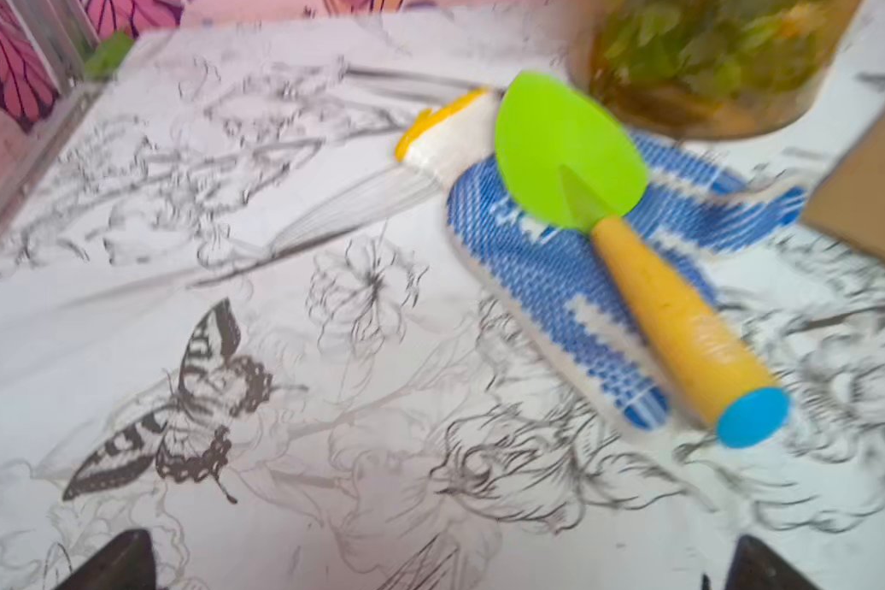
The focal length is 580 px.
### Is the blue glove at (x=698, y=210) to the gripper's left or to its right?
Hmm, right.

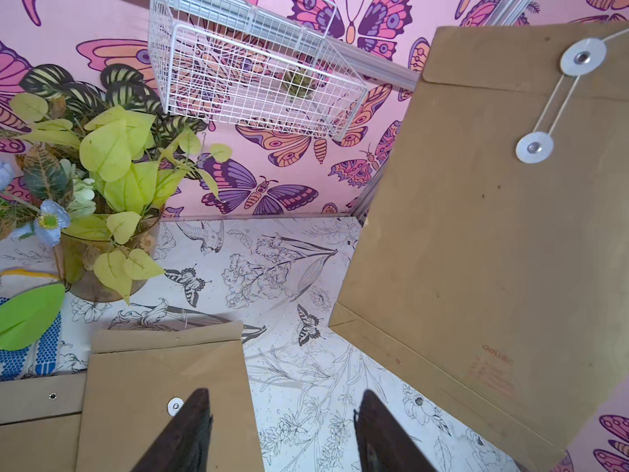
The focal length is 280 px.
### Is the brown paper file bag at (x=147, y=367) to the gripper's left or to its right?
Hmm, left.

